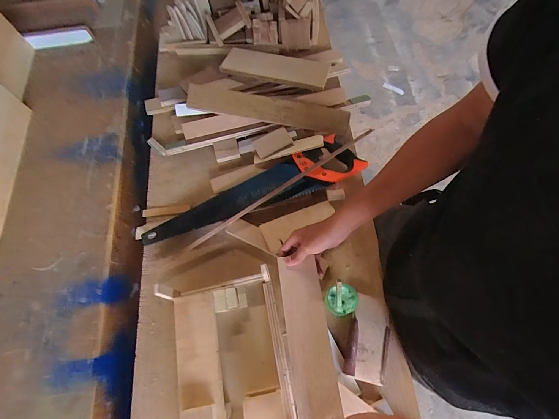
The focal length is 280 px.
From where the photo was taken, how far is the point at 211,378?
475 mm

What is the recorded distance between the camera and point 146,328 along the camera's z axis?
57.3cm

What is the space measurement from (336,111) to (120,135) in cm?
55.4

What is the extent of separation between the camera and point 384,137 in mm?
1620

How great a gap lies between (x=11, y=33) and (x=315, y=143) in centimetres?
90.4

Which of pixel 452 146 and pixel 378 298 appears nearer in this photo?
pixel 452 146

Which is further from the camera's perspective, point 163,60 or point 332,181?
point 163,60

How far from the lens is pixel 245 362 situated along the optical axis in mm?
541

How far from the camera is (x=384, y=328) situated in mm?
545

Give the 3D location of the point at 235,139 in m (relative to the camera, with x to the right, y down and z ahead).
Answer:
(-0.113, -0.179, 0.719)

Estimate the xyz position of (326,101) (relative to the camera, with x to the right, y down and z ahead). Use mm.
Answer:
(120, -280, 728)

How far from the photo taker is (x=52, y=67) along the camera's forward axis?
82.3 centimetres

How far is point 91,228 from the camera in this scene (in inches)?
25.54

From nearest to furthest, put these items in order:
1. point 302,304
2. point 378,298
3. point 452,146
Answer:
point 452,146
point 302,304
point 378,298

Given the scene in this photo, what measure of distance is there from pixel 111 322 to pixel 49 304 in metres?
0.129

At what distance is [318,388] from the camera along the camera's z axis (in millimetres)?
453

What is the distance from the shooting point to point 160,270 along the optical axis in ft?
2.024

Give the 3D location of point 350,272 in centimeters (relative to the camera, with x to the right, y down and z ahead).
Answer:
(15.2, 13.5, 60.4)

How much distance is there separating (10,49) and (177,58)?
437 millimetres

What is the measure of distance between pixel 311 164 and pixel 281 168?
0.070 m

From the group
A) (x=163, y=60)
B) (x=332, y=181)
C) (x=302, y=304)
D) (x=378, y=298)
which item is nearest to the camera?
(x=302, y=304)

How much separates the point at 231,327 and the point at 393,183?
1.325 ft

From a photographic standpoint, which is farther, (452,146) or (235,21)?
(235,21)
